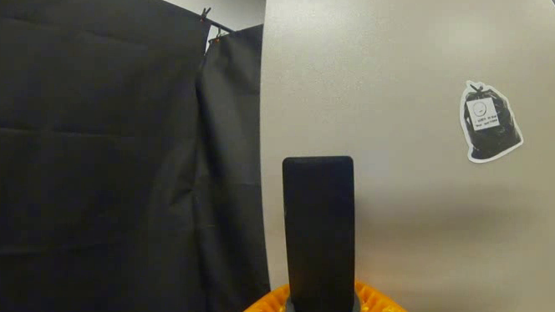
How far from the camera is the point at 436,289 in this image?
125 mm

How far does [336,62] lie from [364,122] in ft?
0.161

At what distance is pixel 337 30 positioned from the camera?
0.162 metres

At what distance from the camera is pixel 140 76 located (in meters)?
0.613

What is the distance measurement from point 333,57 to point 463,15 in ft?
0.330

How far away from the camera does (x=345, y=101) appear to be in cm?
15.7

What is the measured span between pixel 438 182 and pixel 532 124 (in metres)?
0.079

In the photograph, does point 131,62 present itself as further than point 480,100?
Yes

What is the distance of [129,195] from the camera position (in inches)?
23.29

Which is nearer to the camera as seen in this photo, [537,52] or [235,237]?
[537,52]

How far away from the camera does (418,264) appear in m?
0.132

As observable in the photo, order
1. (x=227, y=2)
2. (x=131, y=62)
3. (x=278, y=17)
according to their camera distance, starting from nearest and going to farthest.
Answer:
1. (x=278, y=17)
2. (x=131, y=62)
3. (x=227, y=2)

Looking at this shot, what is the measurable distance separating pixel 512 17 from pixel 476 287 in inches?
8.57

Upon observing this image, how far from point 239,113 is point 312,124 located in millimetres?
484

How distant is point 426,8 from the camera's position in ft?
0.447

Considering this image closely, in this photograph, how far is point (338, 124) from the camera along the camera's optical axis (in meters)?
0.158

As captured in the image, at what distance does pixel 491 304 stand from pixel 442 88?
16.9cm

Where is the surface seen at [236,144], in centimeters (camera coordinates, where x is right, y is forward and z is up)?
(-9.5, 61.9, 3.0)

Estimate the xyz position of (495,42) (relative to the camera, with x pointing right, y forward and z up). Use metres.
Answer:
(0.137, 0.116, 0.089)

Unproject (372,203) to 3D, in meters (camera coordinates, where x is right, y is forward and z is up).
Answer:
(0.055, 0.147, -0.032)

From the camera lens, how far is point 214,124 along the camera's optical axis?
0.654 meters

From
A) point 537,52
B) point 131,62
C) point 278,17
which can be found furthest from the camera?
point 131,62

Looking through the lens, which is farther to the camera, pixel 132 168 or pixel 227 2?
pixel 227 2
